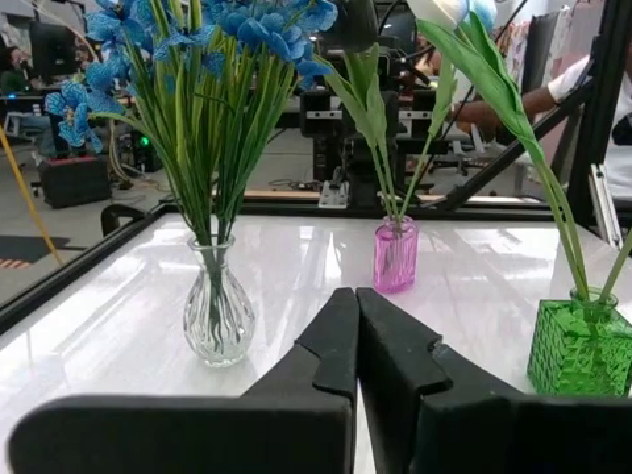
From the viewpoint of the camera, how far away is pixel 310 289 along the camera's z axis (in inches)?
20.29

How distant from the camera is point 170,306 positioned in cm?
47.8

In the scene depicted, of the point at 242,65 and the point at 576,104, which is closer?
the point at 242,65

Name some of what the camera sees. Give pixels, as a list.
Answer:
- clear glass vase (217, 310)

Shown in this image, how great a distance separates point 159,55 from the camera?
0.249 meters

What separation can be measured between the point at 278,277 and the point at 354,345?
1.563ft

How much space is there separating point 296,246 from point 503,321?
1.011 feet

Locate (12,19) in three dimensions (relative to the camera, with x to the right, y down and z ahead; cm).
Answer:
(-296.7, -212.8, 414.1)

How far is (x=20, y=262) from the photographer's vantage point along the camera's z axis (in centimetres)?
253.9

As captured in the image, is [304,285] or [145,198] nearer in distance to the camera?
[304,285]

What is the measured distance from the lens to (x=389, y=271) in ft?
1.641

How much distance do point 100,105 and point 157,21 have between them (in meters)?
0.065

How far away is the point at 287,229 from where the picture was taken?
711mm

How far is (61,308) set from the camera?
0.472 m

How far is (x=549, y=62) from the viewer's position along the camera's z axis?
4880 mm

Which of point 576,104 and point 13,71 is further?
point 13,71

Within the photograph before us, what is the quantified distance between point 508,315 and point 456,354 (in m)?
0.434

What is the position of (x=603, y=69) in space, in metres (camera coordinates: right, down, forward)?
(0.435, -0.254, 0.643)
